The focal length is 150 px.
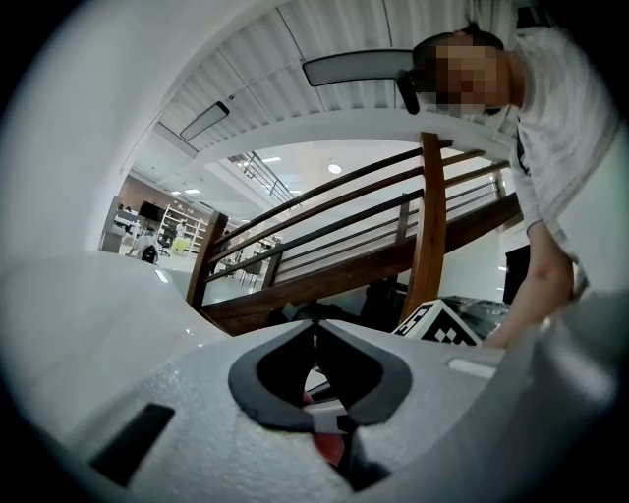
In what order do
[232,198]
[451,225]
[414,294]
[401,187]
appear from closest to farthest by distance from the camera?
1. [414,294]
2. [451,225]
3. [401,187]
4. [232,198]

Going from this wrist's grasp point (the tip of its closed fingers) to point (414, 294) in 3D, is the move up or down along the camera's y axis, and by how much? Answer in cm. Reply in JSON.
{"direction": "down", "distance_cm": 20.6}

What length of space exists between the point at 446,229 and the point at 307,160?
4767mm

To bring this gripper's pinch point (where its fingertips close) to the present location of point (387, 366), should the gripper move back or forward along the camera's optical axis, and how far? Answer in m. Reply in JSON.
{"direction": "back", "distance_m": 0.057}

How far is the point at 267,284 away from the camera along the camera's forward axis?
8.510 ft

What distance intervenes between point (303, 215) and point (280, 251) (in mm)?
332

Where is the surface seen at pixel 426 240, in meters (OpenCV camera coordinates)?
(0.655, -0.042, 0.749)

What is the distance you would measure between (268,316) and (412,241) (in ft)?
4.09

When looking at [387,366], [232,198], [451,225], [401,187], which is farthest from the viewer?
[232,198]

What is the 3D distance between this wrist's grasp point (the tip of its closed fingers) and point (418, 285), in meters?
0.84

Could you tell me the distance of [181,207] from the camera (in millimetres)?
4580

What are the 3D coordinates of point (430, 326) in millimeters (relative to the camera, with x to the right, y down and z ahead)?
(98, 67, 97)

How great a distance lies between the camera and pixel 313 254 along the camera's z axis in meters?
2.58

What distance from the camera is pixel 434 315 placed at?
0.334 ft

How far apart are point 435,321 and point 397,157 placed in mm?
1327

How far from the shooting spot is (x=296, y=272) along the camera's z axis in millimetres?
2590

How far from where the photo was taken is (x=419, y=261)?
0.74m

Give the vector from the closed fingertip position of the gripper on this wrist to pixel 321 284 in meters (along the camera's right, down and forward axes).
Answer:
(0.049, 0.217, 0.951)

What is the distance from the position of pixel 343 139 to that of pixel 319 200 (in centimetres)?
183.3

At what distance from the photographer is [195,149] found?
2.23 metres

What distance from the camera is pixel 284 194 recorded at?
5.32m

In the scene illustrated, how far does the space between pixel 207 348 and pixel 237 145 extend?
2.66 m

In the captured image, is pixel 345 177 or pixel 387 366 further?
pixel 345 177

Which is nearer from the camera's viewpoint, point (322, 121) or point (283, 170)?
point (322, 121)

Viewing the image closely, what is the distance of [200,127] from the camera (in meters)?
1.25

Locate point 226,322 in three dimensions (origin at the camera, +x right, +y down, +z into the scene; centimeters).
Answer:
(-89.6, 77.4, 129.8)

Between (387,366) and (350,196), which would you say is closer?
(387,366)
